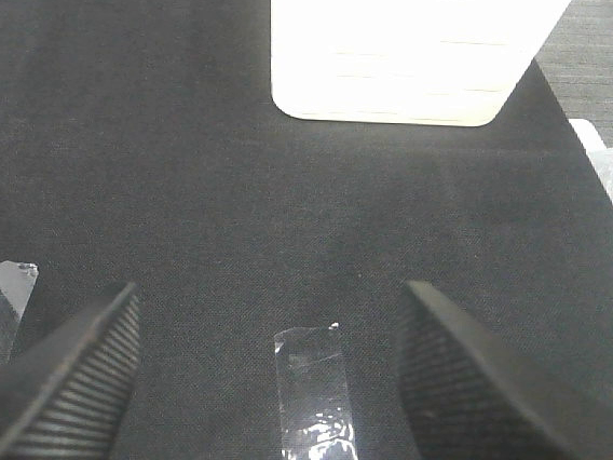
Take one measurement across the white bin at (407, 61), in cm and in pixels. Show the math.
Real size ≈ 20.6 cm
Edges: (271, 34), (549, 34)
Apparent size = 549 − 271 = 278 px
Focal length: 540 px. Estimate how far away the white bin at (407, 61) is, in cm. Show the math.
Distance from the camera = focal length × real size / apparent size = 540 × 20.6 / 278 = 40.0 cm
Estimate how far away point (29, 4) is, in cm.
57.6
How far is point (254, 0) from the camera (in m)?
0.60
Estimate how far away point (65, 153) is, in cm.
45.0
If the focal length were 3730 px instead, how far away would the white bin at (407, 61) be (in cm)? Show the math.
Distance from the camera = focal length × real size / apparent size = 3730 × 20.6 / 278 = 276.4 cm
